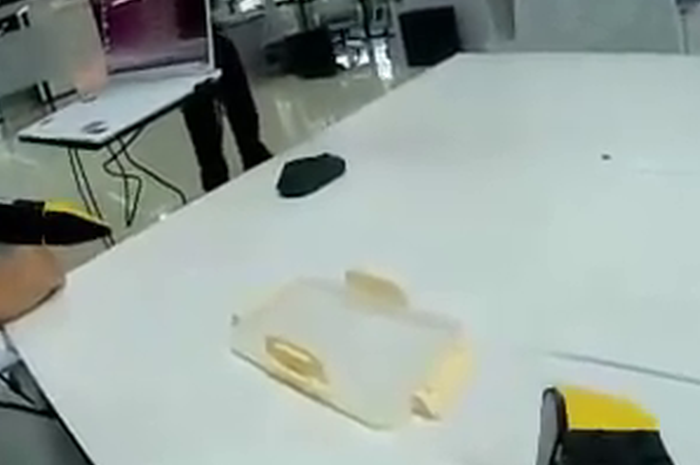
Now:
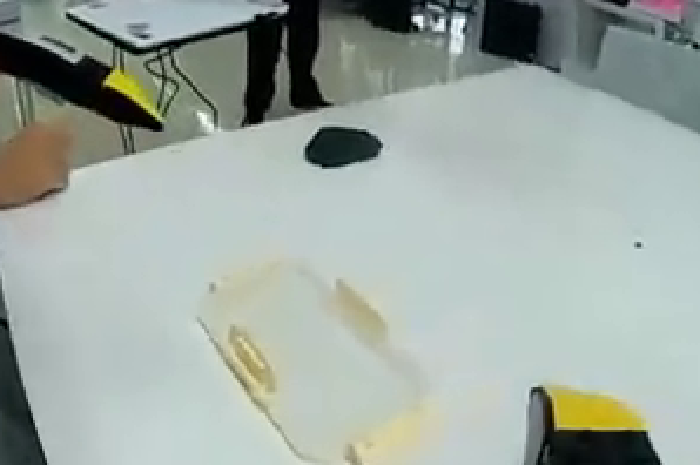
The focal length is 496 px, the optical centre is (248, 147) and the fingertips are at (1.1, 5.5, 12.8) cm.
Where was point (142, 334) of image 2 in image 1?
[183, 379]
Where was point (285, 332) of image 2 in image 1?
[315, 328]
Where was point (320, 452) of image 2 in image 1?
[389, 418]
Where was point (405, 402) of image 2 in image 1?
[445, 345]
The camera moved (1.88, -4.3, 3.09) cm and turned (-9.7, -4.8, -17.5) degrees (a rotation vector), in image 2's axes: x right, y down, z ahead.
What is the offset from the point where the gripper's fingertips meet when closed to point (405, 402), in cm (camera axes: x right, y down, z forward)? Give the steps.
In image 1: (445, 345)
Lens distortion: significant, but it mostly cancels in the depth
With the camera's turn undone = (445, 345) rotated by (9.7, 4.8, 17.5) degrees = (425, 312)
Shift in y = 312 - 402 = -90 px
Pixels from centre = 312 - 147 = 165 px
Depth = (focal length · move down - pixels from centre · move ahead) / shift = (496 · (-4.3) - 165 · 3.09) / (-90) = (-2132.8 - 509.85) / (-90) = -2642.65 / (-90) = 29.4 cm
Right of the camera ≈ 10.6 cm
Down from the camera ≈ 17.4 cm
From the fingertips = (right, down, depth) - fingertips = (10.6, 17.4, 29.4) - (1.1, 5.5, 12.8) = (9.5, 11.9, 16.6) cm
If I closed now, would that point be between the fingertips? no
